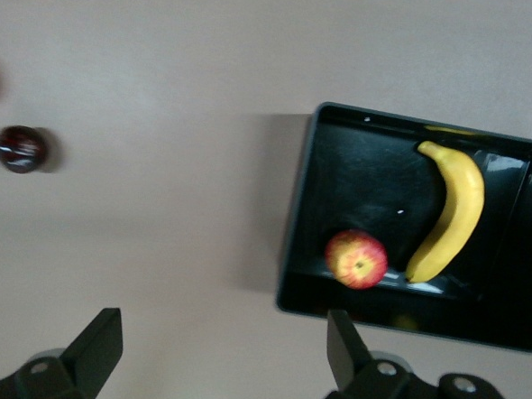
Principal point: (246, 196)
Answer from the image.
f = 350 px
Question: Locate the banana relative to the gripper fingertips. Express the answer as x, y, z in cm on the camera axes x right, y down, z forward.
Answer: (27.3, -1.5, 28.1)

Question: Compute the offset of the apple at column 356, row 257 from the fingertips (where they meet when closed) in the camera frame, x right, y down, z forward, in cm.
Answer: (14.5, 1.3, 26.2)

